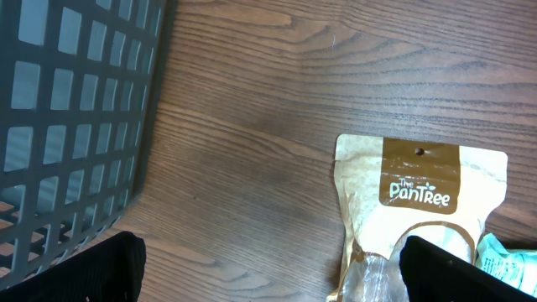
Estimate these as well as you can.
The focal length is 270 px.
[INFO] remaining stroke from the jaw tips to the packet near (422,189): 13.6 cm
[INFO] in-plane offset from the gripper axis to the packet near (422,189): 13.9 cm right, then 6.7 cm down
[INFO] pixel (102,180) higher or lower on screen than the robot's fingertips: higher
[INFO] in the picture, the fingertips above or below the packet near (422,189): below
